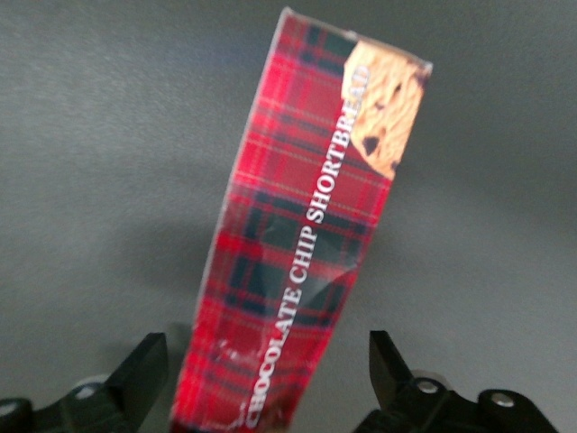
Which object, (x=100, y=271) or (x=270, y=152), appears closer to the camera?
(x=270, y=152)

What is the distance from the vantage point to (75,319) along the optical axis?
16.7cm

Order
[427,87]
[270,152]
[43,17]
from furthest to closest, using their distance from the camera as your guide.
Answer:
[427,87]
[43,17]
[270,152]

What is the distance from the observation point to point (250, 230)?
0.404 feet

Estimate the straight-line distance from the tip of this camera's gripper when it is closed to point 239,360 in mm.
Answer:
34

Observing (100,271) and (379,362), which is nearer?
(379,362)

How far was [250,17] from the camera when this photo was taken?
16.5cm

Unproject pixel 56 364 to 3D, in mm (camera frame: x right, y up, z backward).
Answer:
(-113, -69, -167)

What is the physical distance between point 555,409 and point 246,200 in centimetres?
25.0

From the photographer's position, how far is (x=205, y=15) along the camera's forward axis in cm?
16.1

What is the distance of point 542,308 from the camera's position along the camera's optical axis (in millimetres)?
215

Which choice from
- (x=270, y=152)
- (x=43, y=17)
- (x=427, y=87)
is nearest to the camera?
(x=270, y=152)

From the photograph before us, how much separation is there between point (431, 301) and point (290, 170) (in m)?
0.130

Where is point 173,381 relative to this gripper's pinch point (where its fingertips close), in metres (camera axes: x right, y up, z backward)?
(-0.049, -0.031, -0.018)

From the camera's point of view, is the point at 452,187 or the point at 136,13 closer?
the point at 136,13

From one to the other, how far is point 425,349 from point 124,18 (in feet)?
0.760

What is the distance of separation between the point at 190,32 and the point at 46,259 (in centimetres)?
12.4

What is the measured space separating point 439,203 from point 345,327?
86 mm

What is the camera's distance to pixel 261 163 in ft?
0.398

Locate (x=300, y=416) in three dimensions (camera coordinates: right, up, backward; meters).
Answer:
(0.005, -0.110, -0.197)

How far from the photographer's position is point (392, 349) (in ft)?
0.418

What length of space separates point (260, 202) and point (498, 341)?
183 mm

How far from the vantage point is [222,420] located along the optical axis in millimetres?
134

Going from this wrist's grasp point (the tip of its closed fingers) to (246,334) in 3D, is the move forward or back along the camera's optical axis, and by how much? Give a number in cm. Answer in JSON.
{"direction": "back", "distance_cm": 3.5}

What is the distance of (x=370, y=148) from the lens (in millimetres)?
125

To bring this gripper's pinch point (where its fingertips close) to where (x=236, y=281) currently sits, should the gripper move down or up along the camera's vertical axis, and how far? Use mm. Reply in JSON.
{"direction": "up", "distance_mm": 31}

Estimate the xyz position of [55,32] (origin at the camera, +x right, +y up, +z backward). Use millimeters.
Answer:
(-102, 82, -151)
